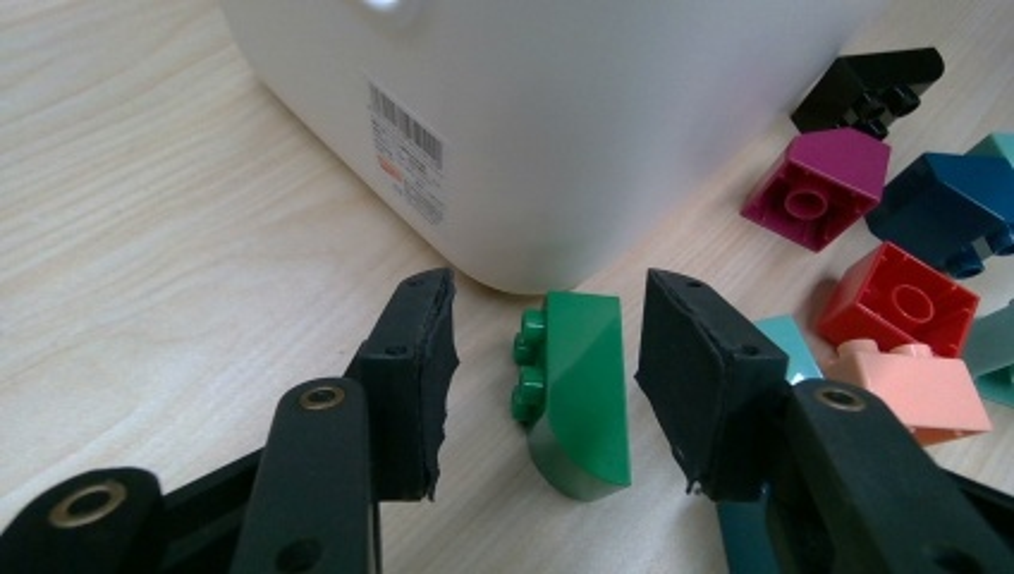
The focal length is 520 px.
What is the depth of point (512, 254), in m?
0.137
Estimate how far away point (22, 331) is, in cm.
14.6
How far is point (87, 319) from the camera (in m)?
0.150
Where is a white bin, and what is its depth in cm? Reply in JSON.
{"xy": [529, 118], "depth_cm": 9.6}
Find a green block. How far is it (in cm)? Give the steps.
Location: (567, 400)
Opposite edges: (562, 292), (574, 495)
Span in pixels = √((574 − 562)² + (495 − 292)²) = 203 px
Physical span ≈ 5.2 cm
Depth = focal length × physical span ÷ span in pixels = 520 × 5.2 ÷ 203 = 13.3 cm
